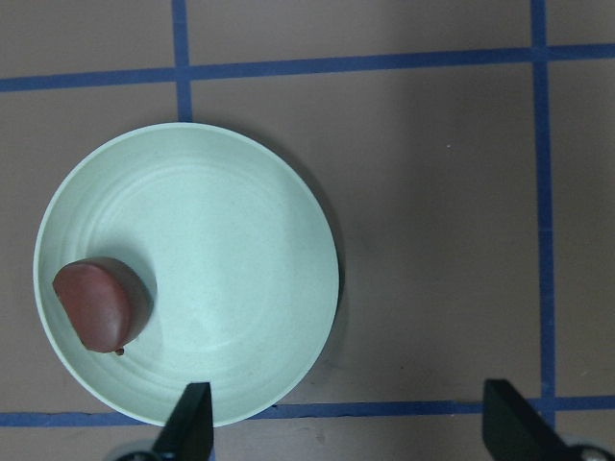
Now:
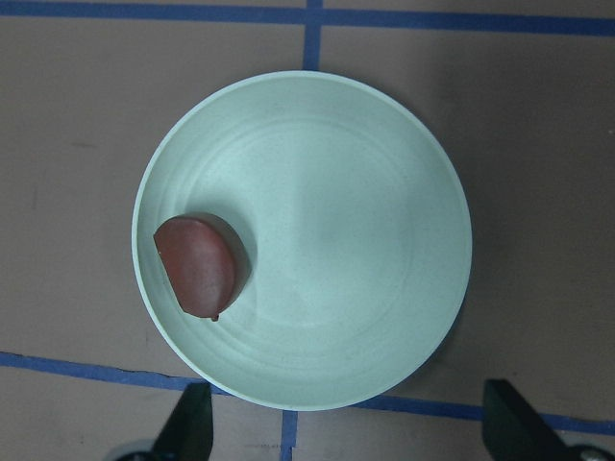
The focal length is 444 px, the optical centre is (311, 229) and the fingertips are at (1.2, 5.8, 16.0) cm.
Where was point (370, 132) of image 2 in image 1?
[242, 168]
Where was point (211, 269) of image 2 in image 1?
[107, 306]
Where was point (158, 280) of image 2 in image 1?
[65, 324]
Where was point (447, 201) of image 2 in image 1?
[314, 222]
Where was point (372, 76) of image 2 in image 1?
[240, 120]
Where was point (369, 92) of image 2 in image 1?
[231, 136]
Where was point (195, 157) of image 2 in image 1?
[89, 208]
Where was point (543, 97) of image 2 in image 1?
[387, 124]
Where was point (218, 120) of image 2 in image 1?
[105, 172]
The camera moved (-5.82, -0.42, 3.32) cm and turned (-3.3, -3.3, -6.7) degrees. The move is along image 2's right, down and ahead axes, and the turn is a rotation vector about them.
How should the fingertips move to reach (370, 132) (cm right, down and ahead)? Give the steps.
Match in image 1: (242, 168)
Lens distortion: small
Without the rotation = (242, 168) rotated by (3.3, 3.3, 6.7) degrees = (276, 136)
Parallax in x = 276 − 370 = -94 px
Pixels from centre = 276 − 311 = -35 px
Depth = (focal length × move right − pixels from centre × move ahead) / parallax = (444 × (-5.82) − (-35) × 3.32) / (-94) = (-2584.08 − (-116.2)) / (-94) = -2467.88 / (-94) = 26.3 cm
Right of the camera = (x − centre x) × depth / focal length = (370 − 311) × 26.3 / 444 = 3.5 cm
Down from the camera = (y − centre y) × depth / focal length = (132 − 229) × 26.3 / 444 = -5.7 cm
Offset = (right, down, depth) − fingertips = (3.5, -5.7, 26.3) − (1.2, 5.8, 16.0) = (2.3, -11.5, 10.3) cm
If I closed now, would that point be between the fingertips? no
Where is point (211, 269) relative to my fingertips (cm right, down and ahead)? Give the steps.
Match in image 1: (107, 306)
Lens distortion: small
Without the rotation = (107, 306) rotated by (3.3, 3.3, 6.7) degrees = (133, 256)
Parallax in x = 133 − 211 = -78 px
Pixels from centre = 133 − 311 = -178 px
Depth = (focal length × move right − pixels from centre × move ahead) / parallax = (444 × (-5.82) − (-178) × 3.32) / (-78) = (-2584.08 − (-590.96)) / (-78) = -1993.12 / (-78) = 25.6 cm
Right of the camera = (x − centre x) × depth / focal length = (211 − 311) × 25.6 / 444 = -5.8 cm
Down from the camera = (y − centre y) × depth / focal length = (269 − 229) × 25.6 / 444 = 2.3 cm
Offset = (right, down, depth) − fingertips = (-5.8, 2.3, 25.6) − (1.2, 5.8, 16.0) = (-7.0, -3.5, 9.6) cm
If I closed now, would that point be between the fingertips? no
